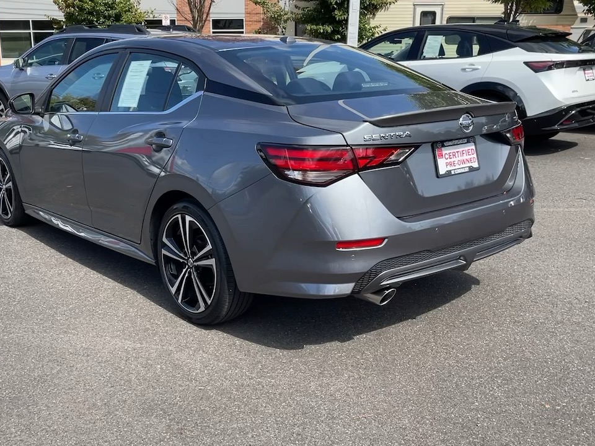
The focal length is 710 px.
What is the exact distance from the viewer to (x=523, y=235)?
4333 millimetres

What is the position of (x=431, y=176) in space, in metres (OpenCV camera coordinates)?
(0.69, -0.24, 3.74)

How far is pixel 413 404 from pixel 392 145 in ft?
4.08

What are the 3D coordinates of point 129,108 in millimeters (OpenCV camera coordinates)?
(-1113, -761, 4670)

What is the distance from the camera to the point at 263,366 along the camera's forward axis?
371 centimetres

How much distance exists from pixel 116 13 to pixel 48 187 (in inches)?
824

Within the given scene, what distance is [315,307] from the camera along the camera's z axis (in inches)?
177

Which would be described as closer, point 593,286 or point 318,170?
point 318,170

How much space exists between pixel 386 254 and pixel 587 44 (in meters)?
9.45

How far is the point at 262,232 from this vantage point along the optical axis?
3.62 meters

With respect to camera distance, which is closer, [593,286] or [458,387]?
[458,387]

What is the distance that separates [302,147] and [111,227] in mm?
1886

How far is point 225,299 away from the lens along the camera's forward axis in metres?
3.95

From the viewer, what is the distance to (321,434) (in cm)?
308

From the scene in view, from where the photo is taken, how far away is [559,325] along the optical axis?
422 centimetres

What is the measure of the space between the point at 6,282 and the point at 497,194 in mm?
3337

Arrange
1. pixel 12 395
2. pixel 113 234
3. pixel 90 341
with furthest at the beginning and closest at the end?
pixel 113 234 → pixel 90 341 → pixel 12 395

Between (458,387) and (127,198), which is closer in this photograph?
(458,387)

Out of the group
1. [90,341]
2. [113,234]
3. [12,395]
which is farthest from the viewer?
[113,234]

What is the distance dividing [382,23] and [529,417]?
987 inches

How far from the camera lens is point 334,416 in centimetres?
322

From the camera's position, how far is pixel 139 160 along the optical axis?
4.36m

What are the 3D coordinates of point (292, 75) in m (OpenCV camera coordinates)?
(-0.03, -0.86, 4.19)
